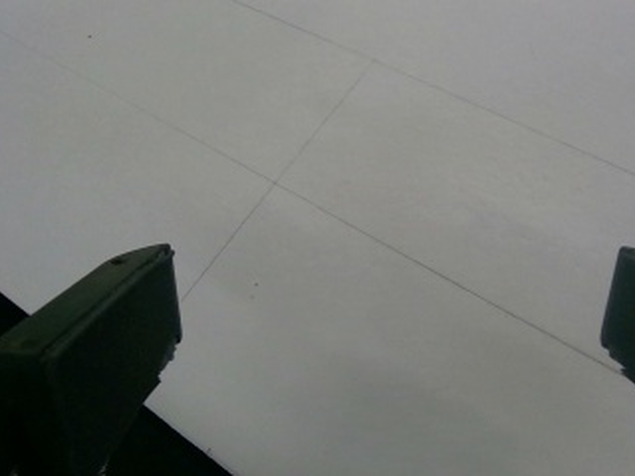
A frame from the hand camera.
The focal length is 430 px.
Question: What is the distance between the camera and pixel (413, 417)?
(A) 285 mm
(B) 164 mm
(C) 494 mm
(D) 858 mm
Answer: B

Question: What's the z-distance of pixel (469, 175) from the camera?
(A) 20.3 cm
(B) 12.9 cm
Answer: A

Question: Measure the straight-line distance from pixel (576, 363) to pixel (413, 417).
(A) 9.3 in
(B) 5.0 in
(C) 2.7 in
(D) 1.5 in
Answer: C

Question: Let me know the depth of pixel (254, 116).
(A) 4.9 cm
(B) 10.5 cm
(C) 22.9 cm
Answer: C

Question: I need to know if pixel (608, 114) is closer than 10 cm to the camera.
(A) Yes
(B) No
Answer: B

